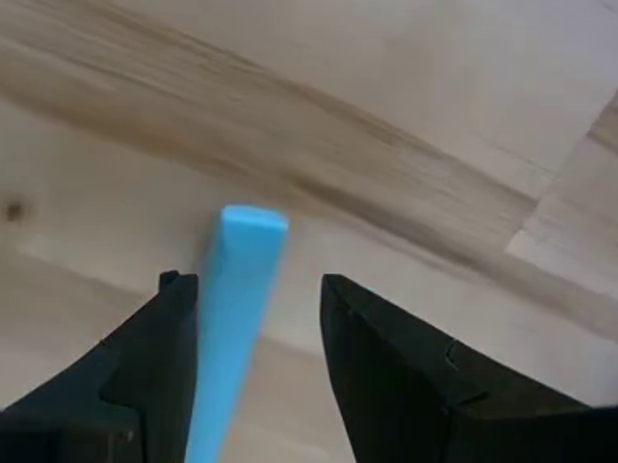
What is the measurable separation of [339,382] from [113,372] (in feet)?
0.154

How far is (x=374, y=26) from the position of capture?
113 mm

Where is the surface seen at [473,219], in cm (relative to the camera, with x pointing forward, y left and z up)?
(13.6, -3.9, 0.3)

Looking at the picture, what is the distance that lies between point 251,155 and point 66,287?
0.057 m

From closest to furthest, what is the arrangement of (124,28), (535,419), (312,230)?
(535,419) < (124,28) < (312,230)

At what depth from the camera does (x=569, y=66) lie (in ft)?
0.405

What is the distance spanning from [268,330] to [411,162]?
55mm

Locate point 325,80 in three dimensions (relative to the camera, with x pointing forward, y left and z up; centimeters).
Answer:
(11.5, -0.3, 3.2)

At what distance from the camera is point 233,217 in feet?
0.375

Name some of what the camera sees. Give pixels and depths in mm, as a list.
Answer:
- light blue handle (229, 330): 124 mm

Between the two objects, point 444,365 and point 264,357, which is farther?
point 264,357

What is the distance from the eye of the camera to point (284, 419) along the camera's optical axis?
15.3 cm

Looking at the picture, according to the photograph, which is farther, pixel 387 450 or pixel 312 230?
pixel 312 230

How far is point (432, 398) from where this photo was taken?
0.068 meters

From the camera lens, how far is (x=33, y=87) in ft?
0.343

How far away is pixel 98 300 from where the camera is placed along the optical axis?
0.128 metres

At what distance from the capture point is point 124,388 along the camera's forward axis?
0.195 feet

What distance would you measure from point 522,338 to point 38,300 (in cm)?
12.8
